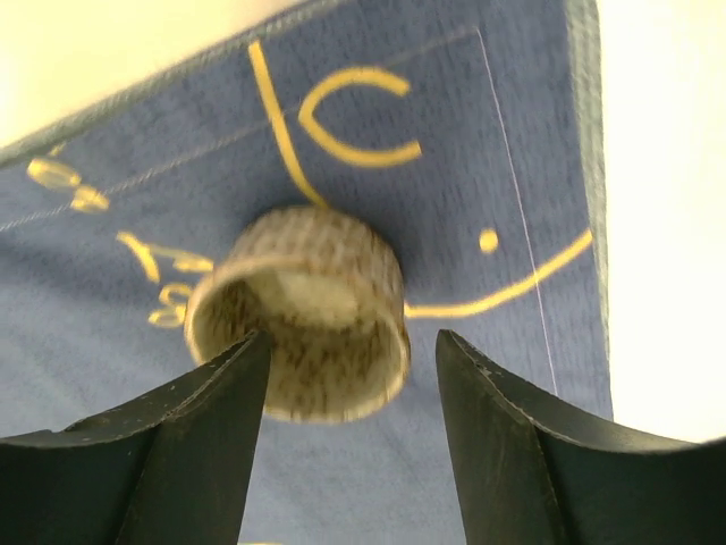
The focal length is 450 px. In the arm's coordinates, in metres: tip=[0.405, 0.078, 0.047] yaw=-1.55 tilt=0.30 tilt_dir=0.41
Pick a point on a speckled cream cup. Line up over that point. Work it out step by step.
Speckled cream cup: pixel (352, 357)
Where the gripper would land: (358, 300)
Gap right in the image ~ -0.001 m
Gap up in the image ~ -0.018 m
Image right, in the arm's axes = (cos(yaw), sin(yaw)) = (cos(-1.55), sin(-1.55)) = (0.021, -1.000)
Image up, in the arm's axes = (-sin(yaw), cos(yaw)) = (1.000, 0.021)
Move = gap right * image right + gap up * image up = -0.001 * (0.021, -1.000) + (-0.018) * (1.000, 0.021) = (-0.018, 0.001) m
Target = tip + move = (0.405, 0.078) + (-0.018, 0.001) = (0.387, 0.079) m
Length of the move = sqrt((-0.018)**2 + 0.001**2) = 0.018 m
Lined up before the move (within 0.02 m)? 0.018 < 0.02, so yes
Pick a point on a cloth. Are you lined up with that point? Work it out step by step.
Cloth: pixel (429, 118)
Where the gripper would land: (358, 300)
Gap right in the image ~ 0.020 m
Gap up in the image ~ 0.066 m
Image right, in the arm's axes = (cos(yaw), sin(yaw)) = (cos(-1.55), sin(-1.55)) = (0.021, -1.000)
Image up, in the arm's axes = (-sin(yaw), cos(yaw)) = (1.000, 0.021)
Move = gap right * image right + gap up * image up = 0.020 * (0.021, -1.000) + 0.066 * (1.000, 0.021) = (0.066, -0.019) m
Target = tip + move = (0.405, 0.078) + (0.066, -0.019) = (0.471, 0.059) m
Length of the move = sqrt(0.066**2 + (-0.019)**2) = 0.069 m
Lined up (within 0.02 m)? 0.069 >= 0.02, so no
